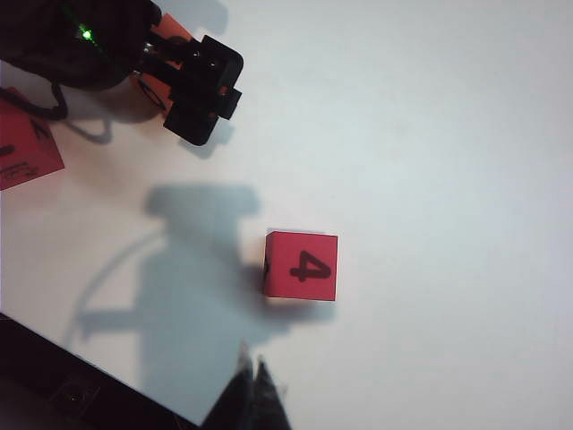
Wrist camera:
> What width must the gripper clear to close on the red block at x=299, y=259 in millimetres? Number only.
54
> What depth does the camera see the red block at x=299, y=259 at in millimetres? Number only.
307
